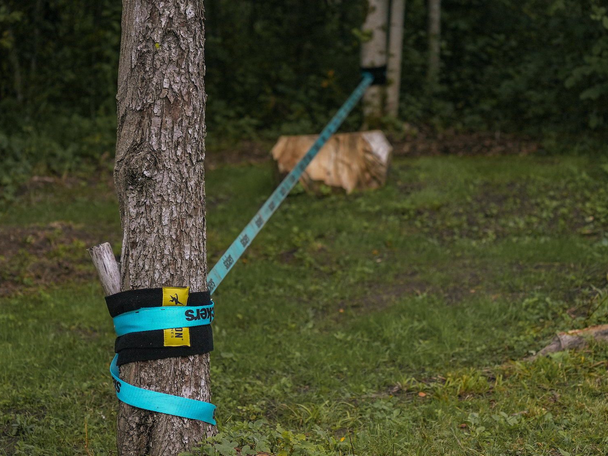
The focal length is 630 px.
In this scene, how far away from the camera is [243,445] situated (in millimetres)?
2475

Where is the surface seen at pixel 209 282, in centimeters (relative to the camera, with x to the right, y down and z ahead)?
(-42, 24, 279)

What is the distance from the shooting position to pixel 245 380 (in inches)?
145

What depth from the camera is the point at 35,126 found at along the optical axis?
917cm

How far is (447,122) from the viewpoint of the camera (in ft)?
37.2

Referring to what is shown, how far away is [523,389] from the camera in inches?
136

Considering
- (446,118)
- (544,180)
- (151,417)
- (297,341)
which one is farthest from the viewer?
(446,118)

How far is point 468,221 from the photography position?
6577 millimetres

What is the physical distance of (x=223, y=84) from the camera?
43.3 feet

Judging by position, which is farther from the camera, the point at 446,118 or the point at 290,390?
the point at 446,118

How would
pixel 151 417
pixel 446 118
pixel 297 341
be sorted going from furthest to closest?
pixel 446 118 → pixel 297 341 → pixel 151 417

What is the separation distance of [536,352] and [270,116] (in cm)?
922

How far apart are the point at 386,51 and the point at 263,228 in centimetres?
490

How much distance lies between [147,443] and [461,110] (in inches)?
425

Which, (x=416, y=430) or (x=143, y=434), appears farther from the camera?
(x=416, y=430)

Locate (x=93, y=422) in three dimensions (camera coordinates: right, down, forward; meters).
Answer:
(-1.09, 1.01, 3.21)

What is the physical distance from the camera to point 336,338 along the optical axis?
4257mm

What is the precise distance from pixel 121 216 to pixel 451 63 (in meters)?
12.0

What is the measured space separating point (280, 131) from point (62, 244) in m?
6.33

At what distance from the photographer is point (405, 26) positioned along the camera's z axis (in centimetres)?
1382

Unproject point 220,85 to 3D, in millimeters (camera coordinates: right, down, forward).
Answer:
(-1763, -3024, 13226)

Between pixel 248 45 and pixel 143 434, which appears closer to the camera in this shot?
pixel 143 434

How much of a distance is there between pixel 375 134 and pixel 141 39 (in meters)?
5.75
